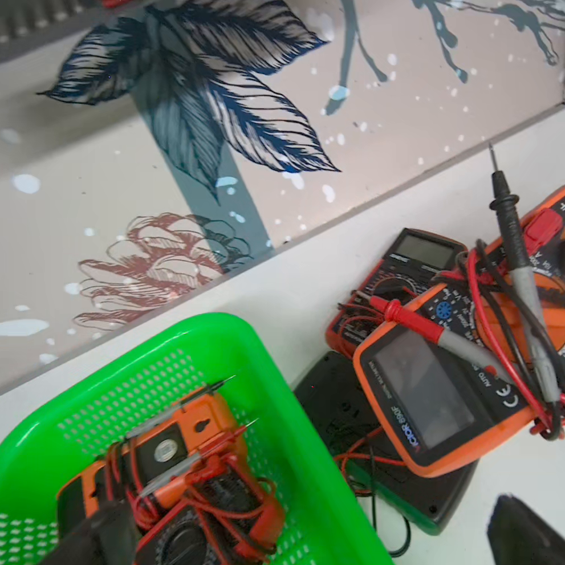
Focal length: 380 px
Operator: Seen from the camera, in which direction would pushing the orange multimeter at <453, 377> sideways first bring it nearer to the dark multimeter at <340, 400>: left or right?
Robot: left
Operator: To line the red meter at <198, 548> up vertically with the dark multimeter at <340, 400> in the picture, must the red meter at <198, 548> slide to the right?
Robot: yes
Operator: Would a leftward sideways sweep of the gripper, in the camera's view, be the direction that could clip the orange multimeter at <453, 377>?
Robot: no
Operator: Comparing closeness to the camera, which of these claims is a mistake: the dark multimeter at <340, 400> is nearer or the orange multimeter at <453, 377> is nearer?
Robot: the dark multimeter is nearer
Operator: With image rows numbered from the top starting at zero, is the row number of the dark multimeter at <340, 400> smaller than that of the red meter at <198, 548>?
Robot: yes
